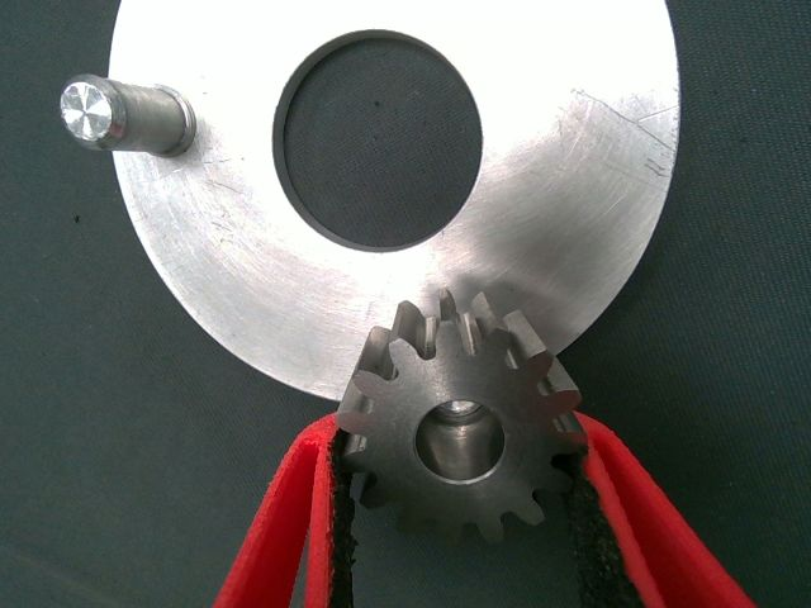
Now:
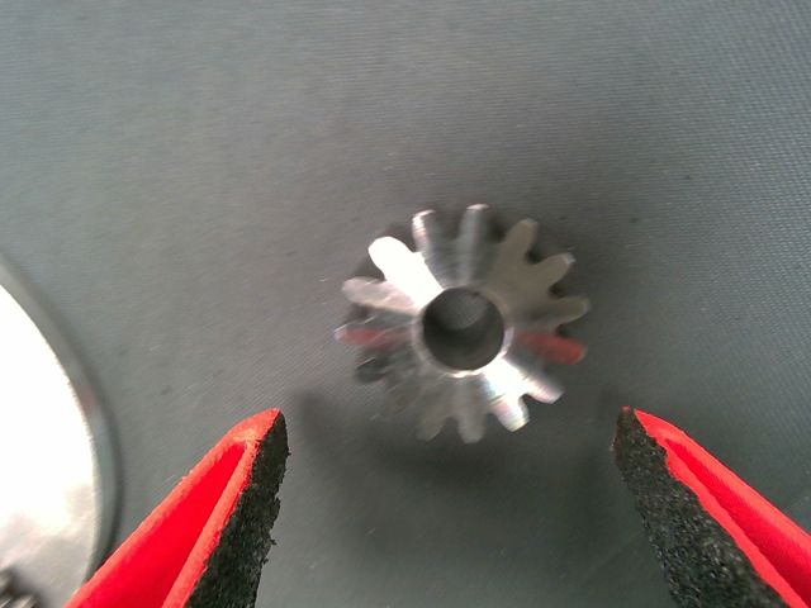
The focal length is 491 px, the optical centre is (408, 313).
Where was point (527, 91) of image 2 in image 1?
out of view
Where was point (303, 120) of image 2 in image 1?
out of view
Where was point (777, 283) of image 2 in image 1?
out of view
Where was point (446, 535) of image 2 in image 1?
out of view
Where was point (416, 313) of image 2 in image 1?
moved
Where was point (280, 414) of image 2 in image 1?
on the gripper
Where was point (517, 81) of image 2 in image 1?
out of view
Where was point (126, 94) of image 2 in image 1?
out of view
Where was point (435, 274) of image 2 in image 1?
moved
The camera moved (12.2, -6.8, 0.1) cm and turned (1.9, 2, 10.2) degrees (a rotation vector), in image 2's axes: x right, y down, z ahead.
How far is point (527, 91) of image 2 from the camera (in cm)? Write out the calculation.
Match in image 1: out of view, so can't triangulate
Estimated depth ≈ 9.5 cm
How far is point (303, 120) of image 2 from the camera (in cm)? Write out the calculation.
Match in image 1: out of view, so can't triangulate
Estimated depth ≈ 9.8 cm
